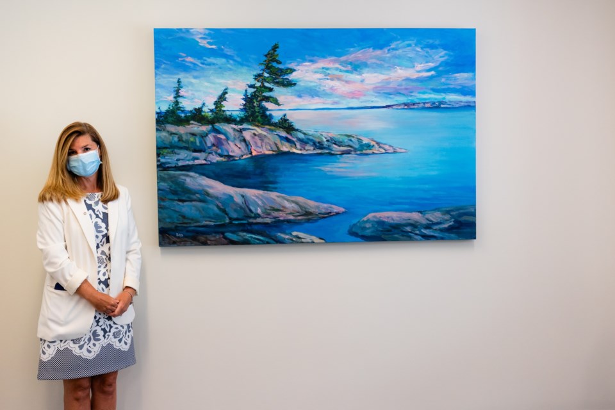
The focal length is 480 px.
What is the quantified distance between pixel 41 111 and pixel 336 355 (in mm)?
1682

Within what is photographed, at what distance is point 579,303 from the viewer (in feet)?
7.41

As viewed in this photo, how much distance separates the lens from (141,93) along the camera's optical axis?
82.4 inches

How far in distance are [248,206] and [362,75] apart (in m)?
0.77

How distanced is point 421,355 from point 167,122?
1549 millimetres

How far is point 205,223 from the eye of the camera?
208cm

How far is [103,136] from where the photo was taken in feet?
6.82

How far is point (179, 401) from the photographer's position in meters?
2.14

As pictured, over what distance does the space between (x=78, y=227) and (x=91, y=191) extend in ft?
0.59

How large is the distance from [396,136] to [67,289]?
148 centimetres

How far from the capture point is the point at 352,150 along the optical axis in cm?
212

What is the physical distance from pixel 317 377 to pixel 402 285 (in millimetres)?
571

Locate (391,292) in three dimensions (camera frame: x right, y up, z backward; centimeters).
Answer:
(38, -40, -220)

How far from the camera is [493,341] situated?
7.34ft

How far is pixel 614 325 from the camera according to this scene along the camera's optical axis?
2271 millimetres

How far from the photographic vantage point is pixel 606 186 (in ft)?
7.38

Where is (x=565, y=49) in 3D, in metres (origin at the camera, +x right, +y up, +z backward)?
(1.19, 0.72, -2.21)

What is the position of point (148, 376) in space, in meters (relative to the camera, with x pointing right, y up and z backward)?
(-0.71, -0.76, -2.13)
